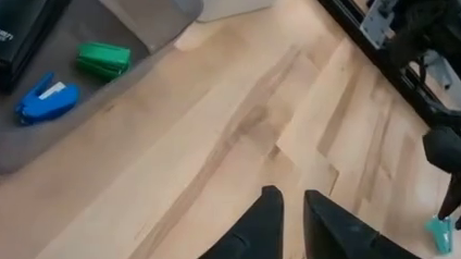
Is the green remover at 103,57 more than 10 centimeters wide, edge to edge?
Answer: No.
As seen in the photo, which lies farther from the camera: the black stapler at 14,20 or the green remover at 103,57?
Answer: The green remover.
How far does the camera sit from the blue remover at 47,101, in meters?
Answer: About 0.252 meters.
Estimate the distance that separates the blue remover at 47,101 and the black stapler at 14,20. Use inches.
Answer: About 2.3 inches.
